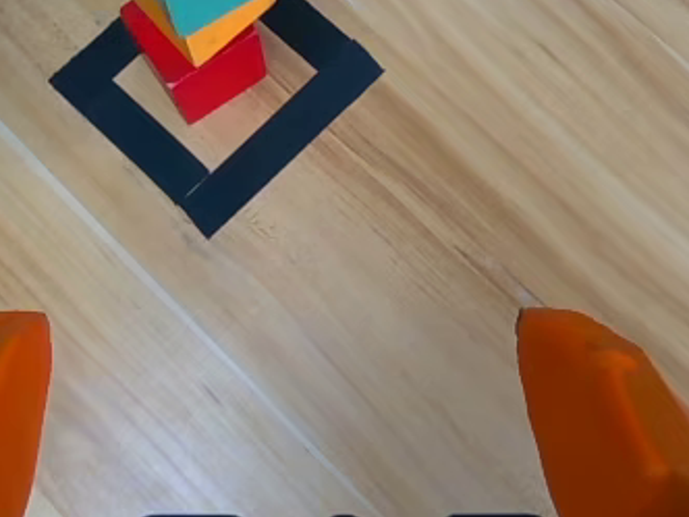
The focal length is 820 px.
Question: What distance is point (422, 194) from the camera at?
Answer: 0.338 m

Question: Let me know the depth of point (268, 252).
Answer: 0.332 m

Question: Depth to point (88, 430), please.
Answer: 0.315 m

Question: the camera and point (154, 347) more than 0.41 m apart? Reply YES or NO.
Answer: NO

Question: Depth estimate for point (457, 482), please.
Answer: 0.315 m

